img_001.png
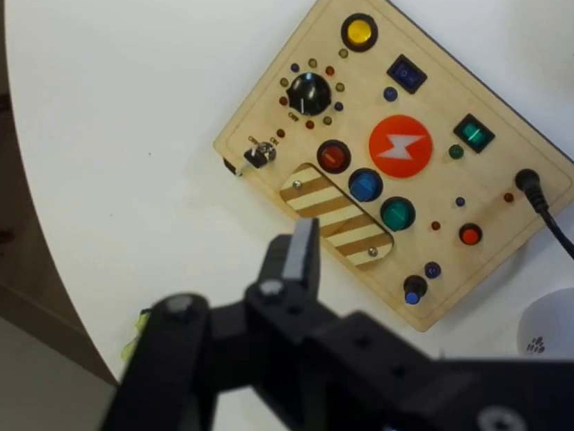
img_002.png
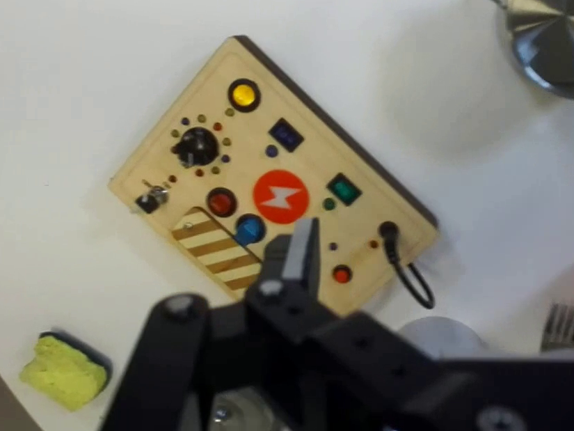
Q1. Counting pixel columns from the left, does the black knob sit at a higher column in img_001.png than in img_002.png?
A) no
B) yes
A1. B

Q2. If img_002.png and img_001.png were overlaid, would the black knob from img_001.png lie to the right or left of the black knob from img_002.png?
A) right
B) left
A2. A

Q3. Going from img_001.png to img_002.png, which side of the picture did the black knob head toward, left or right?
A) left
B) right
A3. A

